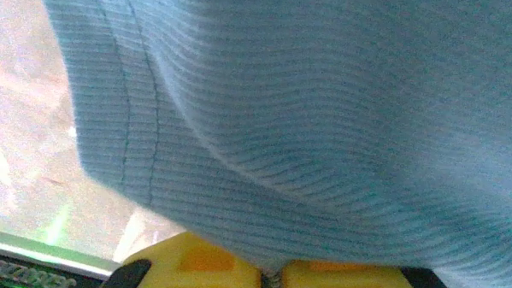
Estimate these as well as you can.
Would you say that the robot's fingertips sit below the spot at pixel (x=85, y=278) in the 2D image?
no
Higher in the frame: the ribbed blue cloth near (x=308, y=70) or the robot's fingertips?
the ribbed blue cloth near (x=308, y=70)
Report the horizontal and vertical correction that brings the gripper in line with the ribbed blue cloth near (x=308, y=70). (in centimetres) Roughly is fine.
right by 1 centimeter, up by 5 centimeters
